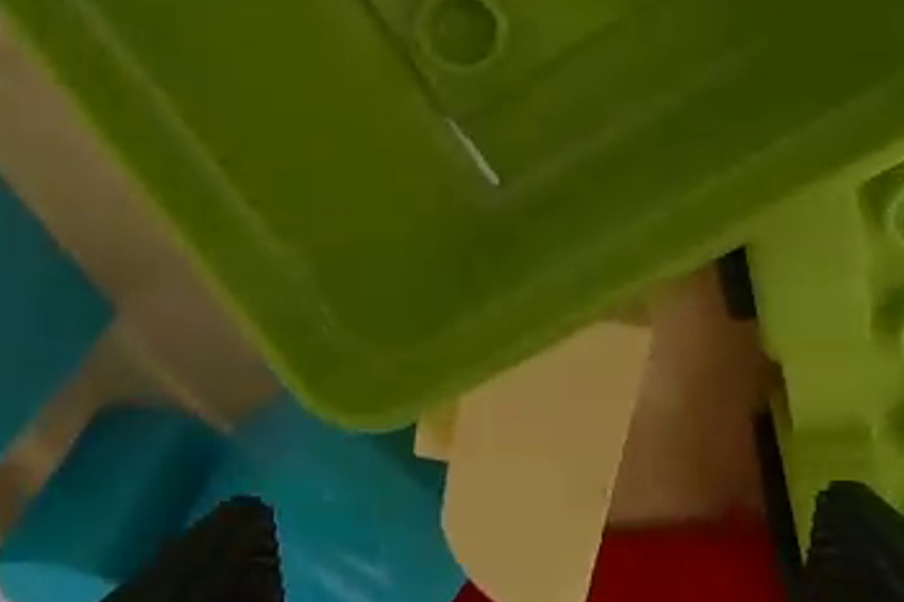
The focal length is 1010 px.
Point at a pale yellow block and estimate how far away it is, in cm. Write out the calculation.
Location: (546, 427)
Endpoints: (453, 441), (613, 483)
Size in pixels = √((613 − 453)² + (483 − 441)²) = 165 px
True size ≈ 2.0 cm
Depth = focal length × true size / size in pixels = 1010 × 2.0 / 165 = 12.2 cm
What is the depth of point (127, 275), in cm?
15.5
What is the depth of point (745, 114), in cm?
10.1
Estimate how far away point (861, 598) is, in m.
0.080
